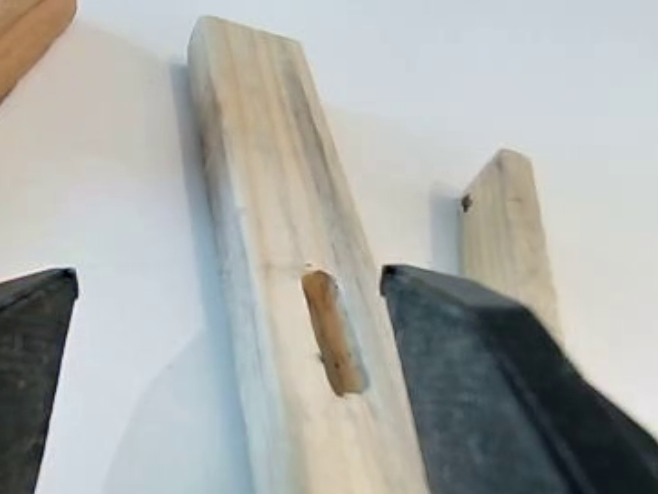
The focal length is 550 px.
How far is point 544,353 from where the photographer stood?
0.069 m

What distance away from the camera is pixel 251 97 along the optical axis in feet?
0.538

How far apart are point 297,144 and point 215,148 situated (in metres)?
0.024

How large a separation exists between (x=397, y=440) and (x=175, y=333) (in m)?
0.058

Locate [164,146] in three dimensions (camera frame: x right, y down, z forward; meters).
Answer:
(-0.051, -0.031, 0.166)

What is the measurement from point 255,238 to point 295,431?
0.047m

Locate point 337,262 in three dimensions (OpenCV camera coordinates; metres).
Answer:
(0.002, 0.004, 0.139)

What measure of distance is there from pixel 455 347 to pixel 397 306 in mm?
21

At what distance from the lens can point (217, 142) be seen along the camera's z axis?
0.513 feet

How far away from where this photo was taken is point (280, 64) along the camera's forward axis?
0.582 ft

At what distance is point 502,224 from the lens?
17.1cm

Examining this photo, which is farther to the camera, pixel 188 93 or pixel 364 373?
pixel 188 93

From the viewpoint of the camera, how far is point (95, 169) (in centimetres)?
15.2

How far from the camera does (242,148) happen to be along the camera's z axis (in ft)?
0.493

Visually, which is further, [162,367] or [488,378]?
[162,367]

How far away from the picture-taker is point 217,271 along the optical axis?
0.492 feet

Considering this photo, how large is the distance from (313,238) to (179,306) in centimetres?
3.9

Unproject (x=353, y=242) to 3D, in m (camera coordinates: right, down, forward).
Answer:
(0.006, -0.001, 0.145)

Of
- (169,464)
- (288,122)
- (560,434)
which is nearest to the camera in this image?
(560,434)

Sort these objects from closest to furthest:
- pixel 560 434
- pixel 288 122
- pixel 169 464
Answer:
pixel 560 434, pixel 169 464, pixel 288 122

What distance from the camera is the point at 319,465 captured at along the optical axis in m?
0.107

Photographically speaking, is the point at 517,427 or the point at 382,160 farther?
the point at 382,160

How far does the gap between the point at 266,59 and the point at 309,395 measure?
0.365 feet
